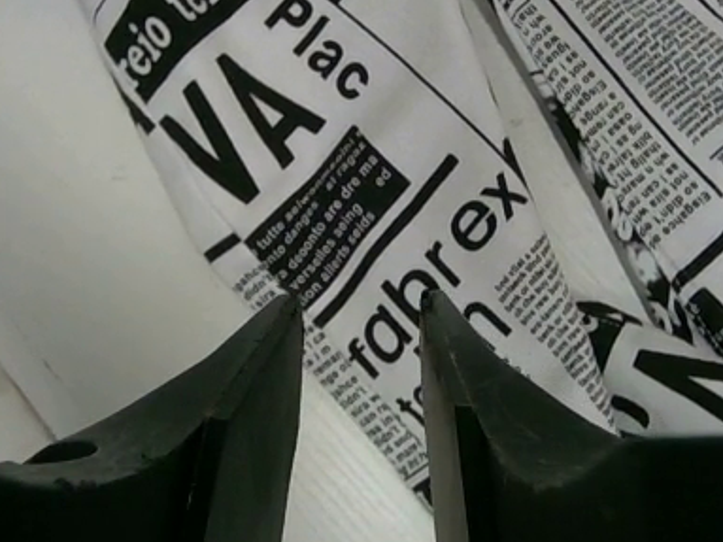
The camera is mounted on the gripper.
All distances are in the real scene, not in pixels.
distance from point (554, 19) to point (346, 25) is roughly 8.6 cm
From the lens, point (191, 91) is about 30.5 cm away.
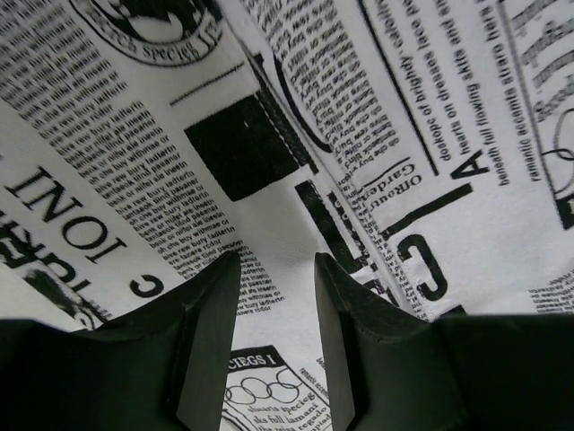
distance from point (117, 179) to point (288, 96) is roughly 7.2 cm
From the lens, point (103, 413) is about 4.7 cm away.
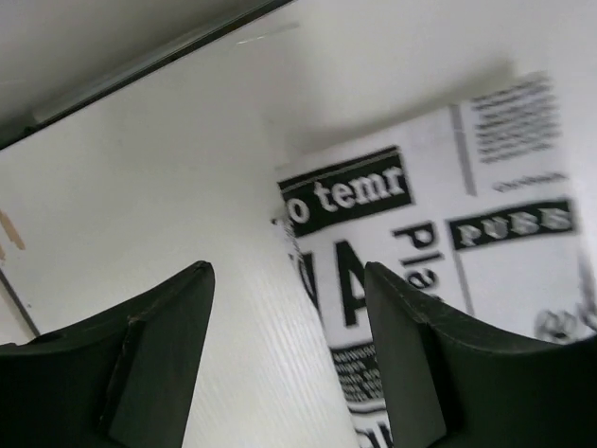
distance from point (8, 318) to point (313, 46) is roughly 28.1 cm
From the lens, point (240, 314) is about 22.9 cm away.
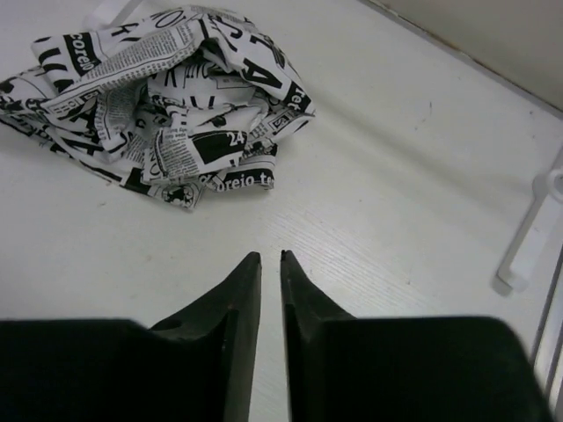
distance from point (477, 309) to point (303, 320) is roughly 45.8 cm
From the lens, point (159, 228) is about 42.0 cm away.
